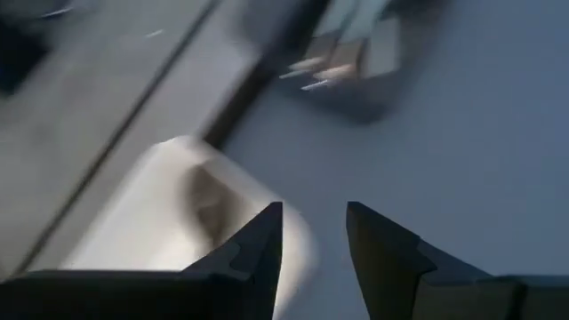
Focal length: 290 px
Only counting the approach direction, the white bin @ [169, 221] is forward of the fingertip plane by 6 centimeters.
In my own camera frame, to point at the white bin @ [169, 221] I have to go down.
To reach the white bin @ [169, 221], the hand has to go left.
